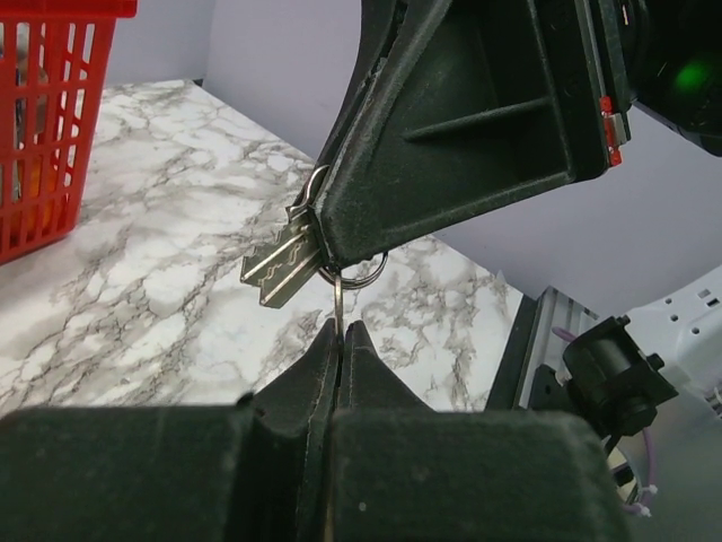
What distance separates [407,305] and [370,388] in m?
0.47

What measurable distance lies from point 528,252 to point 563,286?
79 mm

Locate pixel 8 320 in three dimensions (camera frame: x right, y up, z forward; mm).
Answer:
(-283, -35, 347)

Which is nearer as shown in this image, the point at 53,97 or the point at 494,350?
the point at 53,97

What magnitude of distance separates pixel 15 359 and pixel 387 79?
1.191 ft

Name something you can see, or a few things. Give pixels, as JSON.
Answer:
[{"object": "thin metal strip", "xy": [337, 303]}]

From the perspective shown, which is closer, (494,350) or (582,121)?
(582,121)

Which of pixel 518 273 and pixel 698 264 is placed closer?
pixel 698 264

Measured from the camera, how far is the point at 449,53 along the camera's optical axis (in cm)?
11.9

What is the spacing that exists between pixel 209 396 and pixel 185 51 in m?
0.67

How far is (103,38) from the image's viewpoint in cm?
31.9

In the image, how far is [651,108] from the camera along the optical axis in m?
0.21

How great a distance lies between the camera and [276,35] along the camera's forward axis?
744mm

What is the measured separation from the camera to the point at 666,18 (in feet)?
0.59

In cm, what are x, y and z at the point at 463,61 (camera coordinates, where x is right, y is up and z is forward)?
(2.8, 6.0, 12.2)

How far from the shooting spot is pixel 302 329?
0.46 m

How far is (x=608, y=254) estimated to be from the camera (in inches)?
26.05

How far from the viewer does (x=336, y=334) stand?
0.424ft
